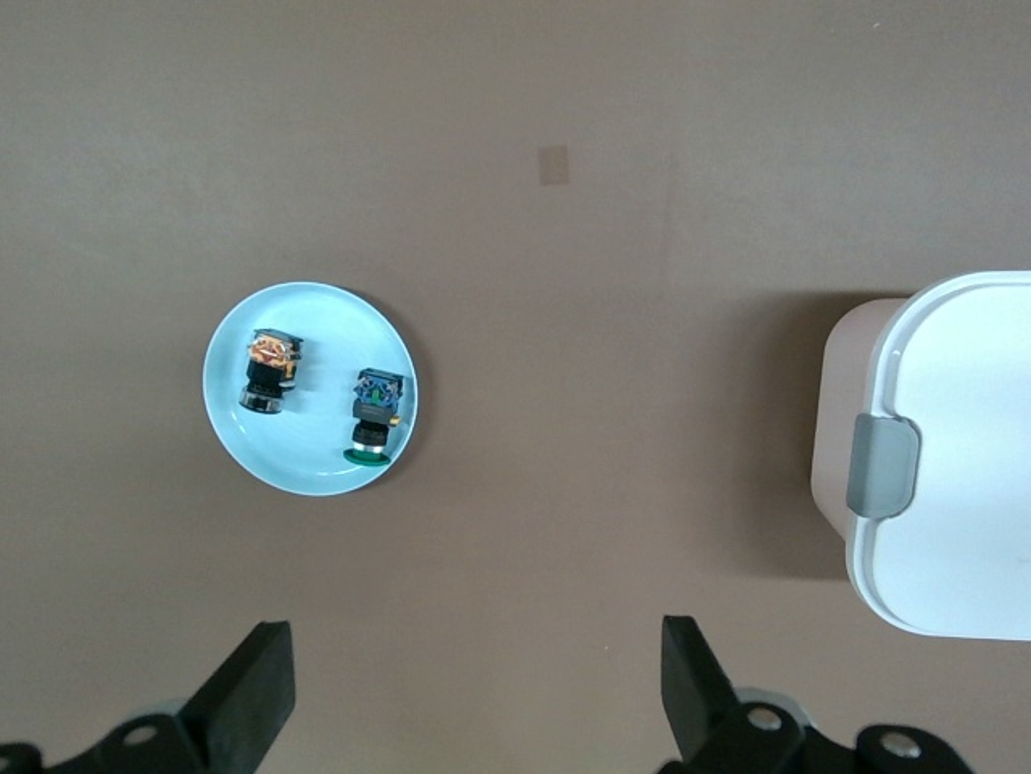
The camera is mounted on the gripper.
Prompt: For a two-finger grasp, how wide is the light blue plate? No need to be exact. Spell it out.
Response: Seven inches

